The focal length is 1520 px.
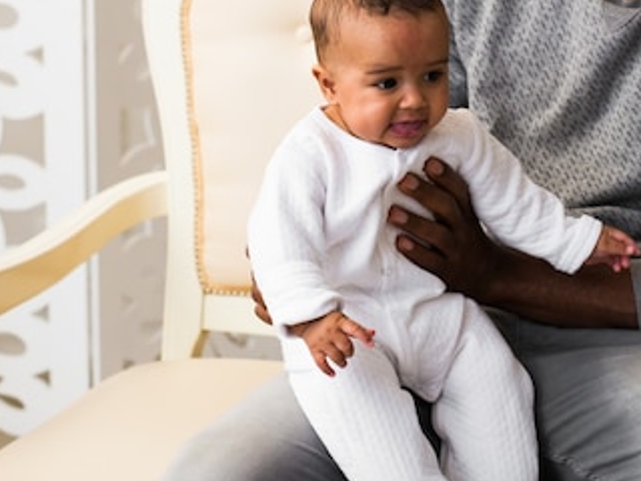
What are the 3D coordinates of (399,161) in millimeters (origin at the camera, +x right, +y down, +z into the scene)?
(71, -71, 1373)

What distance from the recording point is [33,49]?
7.94 ft

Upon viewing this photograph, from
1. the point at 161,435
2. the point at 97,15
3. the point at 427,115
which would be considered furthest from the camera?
the point at 97,15

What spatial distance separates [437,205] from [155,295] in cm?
120

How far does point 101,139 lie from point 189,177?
544 mm

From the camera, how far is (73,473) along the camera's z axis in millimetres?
1505

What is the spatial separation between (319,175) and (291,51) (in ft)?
1.64

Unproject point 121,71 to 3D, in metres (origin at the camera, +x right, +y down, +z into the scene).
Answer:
(-0.31, -0.26, 2.41)

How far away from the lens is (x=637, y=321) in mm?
1487

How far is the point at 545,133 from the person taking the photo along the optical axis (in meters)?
1.60

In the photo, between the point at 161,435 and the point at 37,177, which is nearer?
the point at 161,435

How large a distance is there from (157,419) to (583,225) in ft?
1.72

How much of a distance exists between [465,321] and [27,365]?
4.17ft

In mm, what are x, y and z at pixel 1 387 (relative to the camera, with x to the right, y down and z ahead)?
(-528, 244, 2556)

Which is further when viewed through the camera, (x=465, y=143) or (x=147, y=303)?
(x=147, y=303)

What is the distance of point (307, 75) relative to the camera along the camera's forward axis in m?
1.82

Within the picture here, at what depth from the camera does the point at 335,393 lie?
132cm

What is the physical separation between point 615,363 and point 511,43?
15.2 inches

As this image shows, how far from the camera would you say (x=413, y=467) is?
51.6 inches

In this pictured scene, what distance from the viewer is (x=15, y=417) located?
256 cm

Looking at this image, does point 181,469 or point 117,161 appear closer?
point 181,469

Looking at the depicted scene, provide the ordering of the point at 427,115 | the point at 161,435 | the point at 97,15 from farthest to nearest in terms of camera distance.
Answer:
the point at 97,15 > the point at 161,435 > the point at 427,115

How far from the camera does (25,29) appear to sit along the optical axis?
7.91ft
